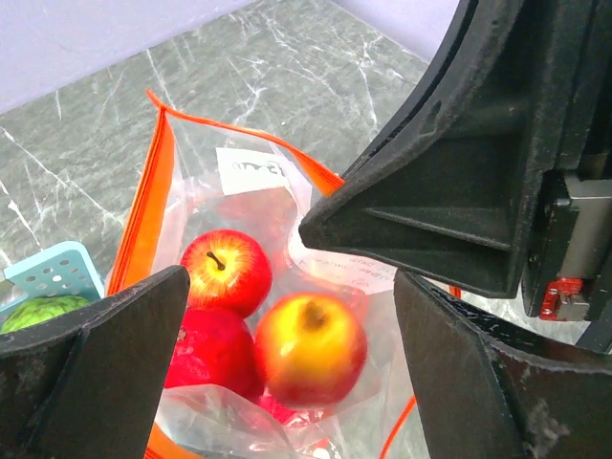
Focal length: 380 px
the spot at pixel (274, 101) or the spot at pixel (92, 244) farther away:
spot at pixel (274, 101)
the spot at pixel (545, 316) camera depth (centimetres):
11.0
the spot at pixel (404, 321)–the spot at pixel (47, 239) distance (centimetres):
44.0
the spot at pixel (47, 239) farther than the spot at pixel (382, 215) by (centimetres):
29.5
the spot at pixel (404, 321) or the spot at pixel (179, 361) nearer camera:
spot at pixel (404, 321)
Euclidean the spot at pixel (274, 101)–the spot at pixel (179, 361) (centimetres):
41.5
